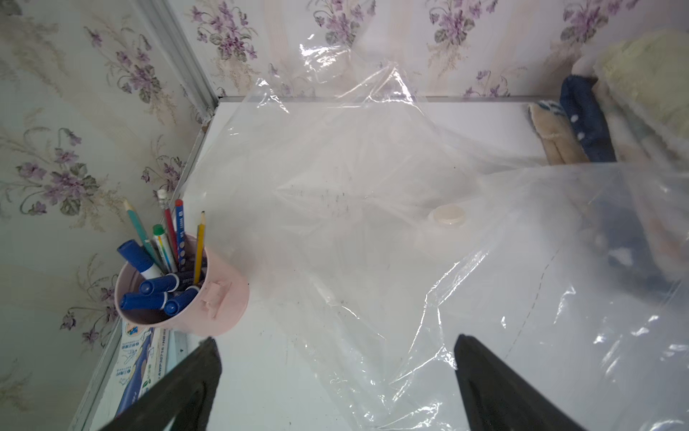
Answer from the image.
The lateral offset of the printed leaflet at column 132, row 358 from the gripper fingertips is 236 mm to the left.
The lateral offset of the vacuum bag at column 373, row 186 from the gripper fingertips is 54 mm to the right.
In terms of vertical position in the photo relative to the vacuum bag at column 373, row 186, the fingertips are further down.
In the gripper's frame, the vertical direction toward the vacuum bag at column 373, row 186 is down.
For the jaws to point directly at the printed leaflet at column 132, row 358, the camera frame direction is down.
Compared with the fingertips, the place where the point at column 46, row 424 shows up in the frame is lower.
